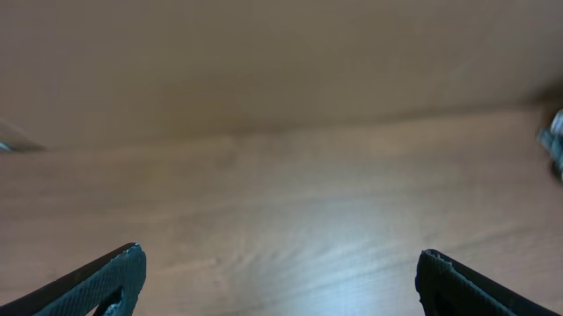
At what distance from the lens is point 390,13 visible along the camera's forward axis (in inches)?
15.07

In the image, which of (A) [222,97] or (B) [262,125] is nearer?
(A) [222,97]

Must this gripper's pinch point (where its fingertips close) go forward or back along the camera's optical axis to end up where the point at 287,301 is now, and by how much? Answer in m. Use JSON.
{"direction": "forward", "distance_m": 0.342}

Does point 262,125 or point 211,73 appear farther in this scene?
point 262,125

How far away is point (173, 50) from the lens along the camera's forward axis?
0.39 metres

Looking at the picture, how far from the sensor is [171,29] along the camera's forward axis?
365 mm

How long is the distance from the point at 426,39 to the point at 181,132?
1.511 feet

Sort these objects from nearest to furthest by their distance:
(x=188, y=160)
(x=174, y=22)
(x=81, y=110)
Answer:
(x=174, y=22), (x=81, y=110), (x=188, y=160)

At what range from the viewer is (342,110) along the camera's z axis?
1.868 feet

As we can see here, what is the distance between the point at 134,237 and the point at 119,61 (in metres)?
0.29

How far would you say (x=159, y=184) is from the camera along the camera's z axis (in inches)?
21.41

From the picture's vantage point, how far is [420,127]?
60.5cm

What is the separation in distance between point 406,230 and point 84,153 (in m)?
0.65

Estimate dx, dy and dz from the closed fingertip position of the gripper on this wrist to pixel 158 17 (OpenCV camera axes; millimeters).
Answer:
(-150, -208, 252)

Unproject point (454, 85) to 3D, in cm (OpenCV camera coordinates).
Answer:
(33.1, -14.1, 54.4)

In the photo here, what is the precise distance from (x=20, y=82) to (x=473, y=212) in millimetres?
760

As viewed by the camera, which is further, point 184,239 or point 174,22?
point 184,239

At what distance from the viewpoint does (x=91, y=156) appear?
580mm

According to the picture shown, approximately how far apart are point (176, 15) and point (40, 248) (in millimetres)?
456

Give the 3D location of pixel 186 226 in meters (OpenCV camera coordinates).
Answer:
(-0.167, 0.118, 0.501)

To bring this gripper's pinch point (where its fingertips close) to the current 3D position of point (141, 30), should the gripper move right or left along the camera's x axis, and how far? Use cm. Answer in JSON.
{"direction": "left", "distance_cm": 17.8}

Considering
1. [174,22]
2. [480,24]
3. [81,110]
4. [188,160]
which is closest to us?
[174,22]

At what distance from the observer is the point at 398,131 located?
60.2cm

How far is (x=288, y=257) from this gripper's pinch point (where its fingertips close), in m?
0.40

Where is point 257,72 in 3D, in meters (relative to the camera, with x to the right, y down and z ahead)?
(-0.039, -0.136, 0.450)

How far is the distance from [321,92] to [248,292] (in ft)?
1.17

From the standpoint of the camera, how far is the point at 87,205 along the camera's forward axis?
524mm
